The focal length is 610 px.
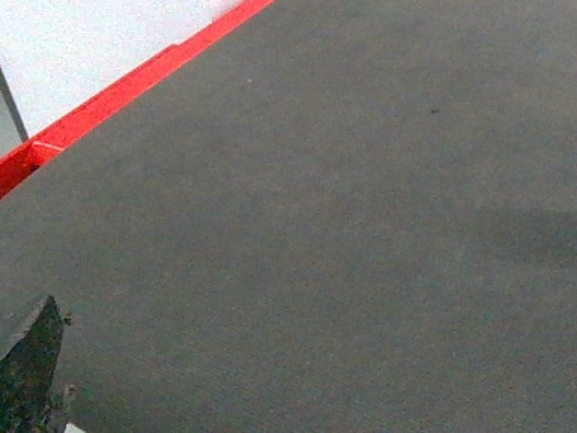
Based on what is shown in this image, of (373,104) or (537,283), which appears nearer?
(537,283)

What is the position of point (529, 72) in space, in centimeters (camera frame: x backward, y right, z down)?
(-56.4, 22.6, -13.6)

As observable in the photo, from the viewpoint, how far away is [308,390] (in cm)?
32.8

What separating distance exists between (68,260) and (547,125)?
1.279 ft

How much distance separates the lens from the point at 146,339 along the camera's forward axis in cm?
36.5

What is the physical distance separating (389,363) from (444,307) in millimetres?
52

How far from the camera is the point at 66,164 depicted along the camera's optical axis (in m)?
0.514

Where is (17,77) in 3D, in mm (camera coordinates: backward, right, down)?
(-1091, -508, -259)

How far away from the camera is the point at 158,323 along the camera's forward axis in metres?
0.372

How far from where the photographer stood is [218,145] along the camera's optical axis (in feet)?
1.695

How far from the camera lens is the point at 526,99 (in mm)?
526

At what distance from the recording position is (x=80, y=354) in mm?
364

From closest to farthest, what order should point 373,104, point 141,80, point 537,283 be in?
point 537,283
point 373,104
point 141,80

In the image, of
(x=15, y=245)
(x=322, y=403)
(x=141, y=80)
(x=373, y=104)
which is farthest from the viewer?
(x=141, y=80)

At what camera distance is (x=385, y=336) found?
348mm

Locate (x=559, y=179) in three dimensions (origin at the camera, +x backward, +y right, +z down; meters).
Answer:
(-0.437, 0.195, -0.027)

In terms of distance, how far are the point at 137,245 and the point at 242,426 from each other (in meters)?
0.163

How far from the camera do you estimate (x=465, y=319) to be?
35.1 cm

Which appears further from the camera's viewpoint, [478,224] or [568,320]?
[478,224]

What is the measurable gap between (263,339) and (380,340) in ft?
0.222

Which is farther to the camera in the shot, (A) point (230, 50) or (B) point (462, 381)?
(A) point (230, 50)

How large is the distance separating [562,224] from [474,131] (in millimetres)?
125

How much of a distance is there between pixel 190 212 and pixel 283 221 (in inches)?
2.89
